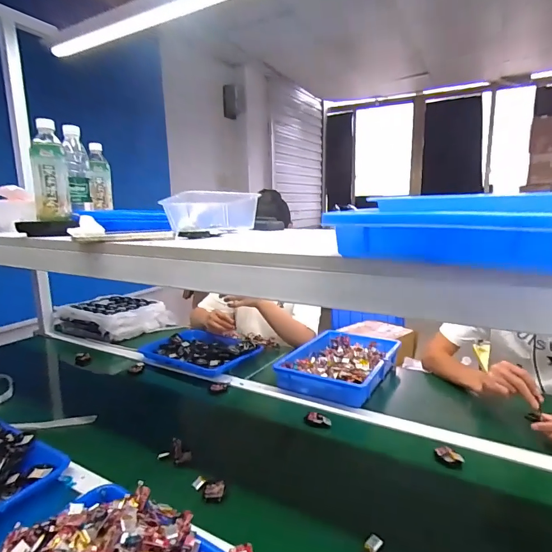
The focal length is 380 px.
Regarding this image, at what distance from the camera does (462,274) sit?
37.8 centimetres

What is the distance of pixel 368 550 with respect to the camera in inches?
20.19

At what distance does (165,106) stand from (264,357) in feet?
6.003

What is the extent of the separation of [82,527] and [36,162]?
600mm

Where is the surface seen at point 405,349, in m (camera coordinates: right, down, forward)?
(0.806, 0.456, 2.394)

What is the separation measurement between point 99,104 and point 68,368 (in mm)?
1160

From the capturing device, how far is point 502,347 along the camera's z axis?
1.047m

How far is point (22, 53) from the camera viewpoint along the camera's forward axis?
1217 mm

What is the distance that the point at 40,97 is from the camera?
1311mm

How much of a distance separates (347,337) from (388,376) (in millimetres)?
188

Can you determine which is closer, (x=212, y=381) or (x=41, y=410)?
(x=212, y=381)

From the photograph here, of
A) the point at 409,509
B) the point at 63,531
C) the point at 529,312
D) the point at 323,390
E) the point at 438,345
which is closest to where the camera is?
the point at 529,312

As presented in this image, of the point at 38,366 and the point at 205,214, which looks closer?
the point at 205,214

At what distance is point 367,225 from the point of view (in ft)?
1.128

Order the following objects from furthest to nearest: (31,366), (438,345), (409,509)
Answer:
(31,366), (438,345), (409,509)

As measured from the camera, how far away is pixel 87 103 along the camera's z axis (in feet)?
5.396

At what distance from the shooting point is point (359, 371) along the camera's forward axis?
37.71 inches

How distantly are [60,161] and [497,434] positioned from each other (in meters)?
1.041

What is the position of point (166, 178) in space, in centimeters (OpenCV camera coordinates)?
(-71.7, -63.6, 251.2)

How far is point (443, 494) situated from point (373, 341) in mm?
507

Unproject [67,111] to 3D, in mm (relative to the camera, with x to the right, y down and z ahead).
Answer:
(-801, -629, 1473)

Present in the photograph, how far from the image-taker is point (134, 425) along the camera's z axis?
82.1 cm

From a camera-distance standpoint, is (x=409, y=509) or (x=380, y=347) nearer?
(x=409, y=509)
